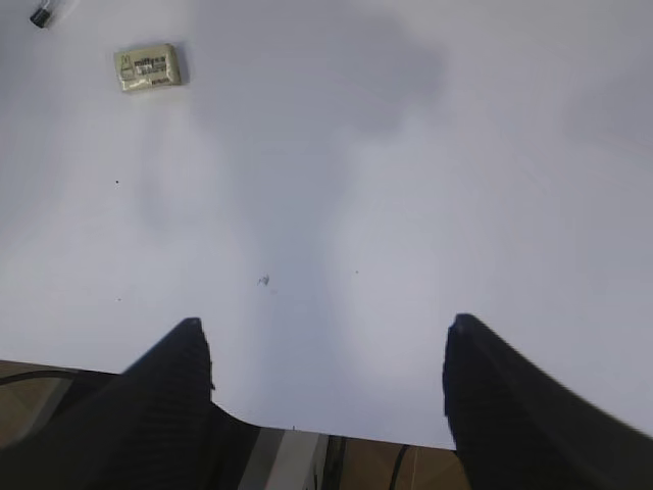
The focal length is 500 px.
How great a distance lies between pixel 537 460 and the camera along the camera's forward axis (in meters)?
0.07

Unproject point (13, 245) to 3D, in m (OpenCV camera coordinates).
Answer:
(-0.199, 0.013, 0.319)

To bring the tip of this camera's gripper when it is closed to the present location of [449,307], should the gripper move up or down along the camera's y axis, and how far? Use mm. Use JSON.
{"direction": "down", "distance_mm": 24}

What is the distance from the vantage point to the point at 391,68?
28.1cm

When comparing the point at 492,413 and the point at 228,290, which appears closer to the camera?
the point at 492,413

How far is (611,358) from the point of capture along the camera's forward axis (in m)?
0.30

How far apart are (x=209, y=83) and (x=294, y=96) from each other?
50mm

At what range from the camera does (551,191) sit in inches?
11.24

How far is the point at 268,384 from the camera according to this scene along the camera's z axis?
32.3 cm

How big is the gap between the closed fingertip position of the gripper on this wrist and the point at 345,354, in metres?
0.20

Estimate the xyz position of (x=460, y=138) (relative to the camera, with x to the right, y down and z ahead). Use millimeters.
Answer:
(75, -49, 284)

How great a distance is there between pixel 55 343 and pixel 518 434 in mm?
328

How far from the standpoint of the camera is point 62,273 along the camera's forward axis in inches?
12.59

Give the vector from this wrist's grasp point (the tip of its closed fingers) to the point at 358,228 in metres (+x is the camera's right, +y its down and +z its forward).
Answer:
(0.019, -0.024, 0.177)

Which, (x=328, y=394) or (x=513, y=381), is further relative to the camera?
(x=328, y=394)

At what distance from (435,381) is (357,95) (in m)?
0.18

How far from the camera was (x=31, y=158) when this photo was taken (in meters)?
0.31

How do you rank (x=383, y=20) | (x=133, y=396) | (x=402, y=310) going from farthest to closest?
(x=402, y=310) → (x=383, y=20) → (x=133, y=396)

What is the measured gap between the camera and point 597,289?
29.4 centimetres

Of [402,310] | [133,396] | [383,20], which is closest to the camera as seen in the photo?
[133,396]

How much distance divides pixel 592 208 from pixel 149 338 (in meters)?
0.28

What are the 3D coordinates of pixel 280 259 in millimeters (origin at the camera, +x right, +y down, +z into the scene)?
(-30, 21, 306)

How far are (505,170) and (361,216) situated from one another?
0.281ft

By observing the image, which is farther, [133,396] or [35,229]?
[35,229]

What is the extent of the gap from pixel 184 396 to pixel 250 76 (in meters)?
0.22

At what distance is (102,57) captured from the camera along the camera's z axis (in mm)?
293

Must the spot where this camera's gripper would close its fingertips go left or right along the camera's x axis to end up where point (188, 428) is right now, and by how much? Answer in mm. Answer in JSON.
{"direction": "left", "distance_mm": 27}
